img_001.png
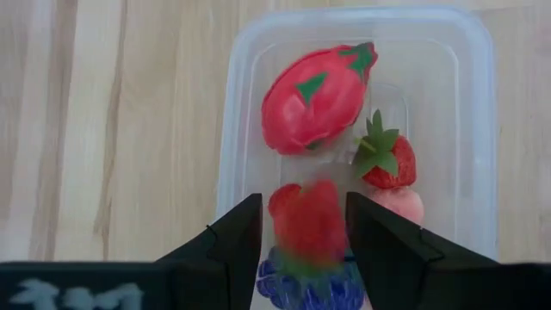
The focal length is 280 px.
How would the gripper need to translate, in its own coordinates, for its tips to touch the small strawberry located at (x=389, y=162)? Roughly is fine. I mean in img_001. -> right 5 centimetres; up 0 centimetres; forward 4 centimetres
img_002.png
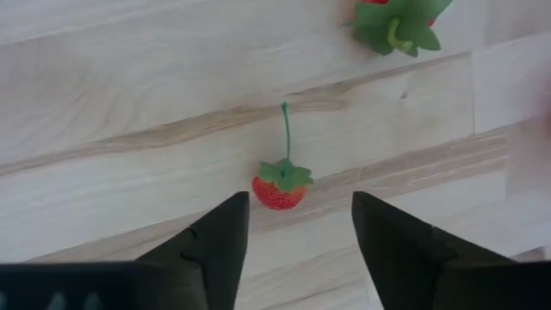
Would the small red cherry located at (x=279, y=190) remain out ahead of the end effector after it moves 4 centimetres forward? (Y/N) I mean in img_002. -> N
